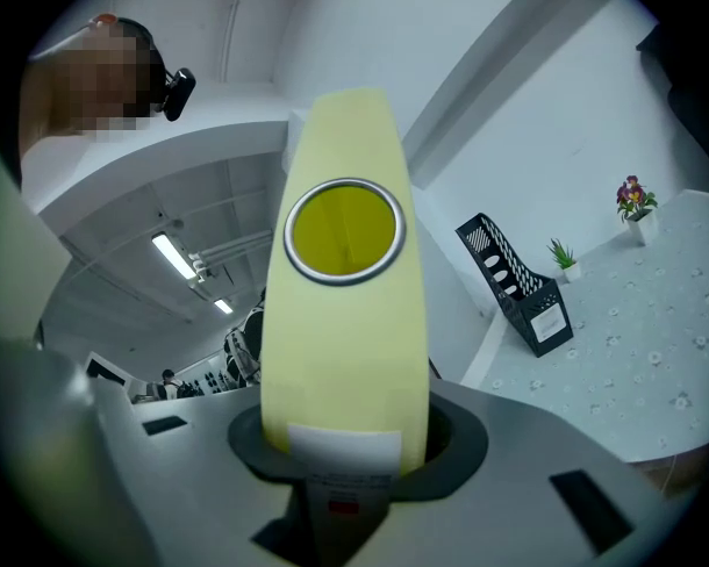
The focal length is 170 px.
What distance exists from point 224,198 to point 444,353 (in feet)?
9.785

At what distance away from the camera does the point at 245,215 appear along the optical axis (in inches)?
95.46

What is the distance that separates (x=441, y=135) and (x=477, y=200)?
0.322m

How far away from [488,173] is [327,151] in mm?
764

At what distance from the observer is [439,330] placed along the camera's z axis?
786 mm

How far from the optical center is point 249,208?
2355 millimetres

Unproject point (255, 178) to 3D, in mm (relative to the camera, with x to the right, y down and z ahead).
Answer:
(-1337, -1411, 1978)

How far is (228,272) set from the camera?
3.136 m

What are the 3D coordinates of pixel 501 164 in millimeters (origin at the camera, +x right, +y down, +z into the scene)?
(539, -442, 455)

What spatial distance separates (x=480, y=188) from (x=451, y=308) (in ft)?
1.679

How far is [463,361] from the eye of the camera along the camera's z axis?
731 millimetres

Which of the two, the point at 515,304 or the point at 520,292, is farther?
the point at 520,292

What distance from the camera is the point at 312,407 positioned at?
0.054 metres

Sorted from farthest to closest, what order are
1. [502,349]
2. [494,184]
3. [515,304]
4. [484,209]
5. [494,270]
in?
[484,209] → [494,184] → [494,270] → [502,349] → [515,304]

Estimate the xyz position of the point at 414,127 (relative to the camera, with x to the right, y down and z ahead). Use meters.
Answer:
(0.225, -0.597, 0.518)

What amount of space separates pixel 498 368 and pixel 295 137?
131.2cm

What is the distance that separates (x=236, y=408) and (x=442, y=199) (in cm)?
90.5

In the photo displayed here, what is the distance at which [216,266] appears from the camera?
8.859 feet

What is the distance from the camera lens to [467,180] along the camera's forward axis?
23.01 inches

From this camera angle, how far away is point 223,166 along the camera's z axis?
1.590m

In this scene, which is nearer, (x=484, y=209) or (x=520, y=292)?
(x=520, y=292)

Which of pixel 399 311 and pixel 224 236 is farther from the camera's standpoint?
pixel 224 236

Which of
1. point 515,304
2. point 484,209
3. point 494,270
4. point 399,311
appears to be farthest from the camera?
point 484,209
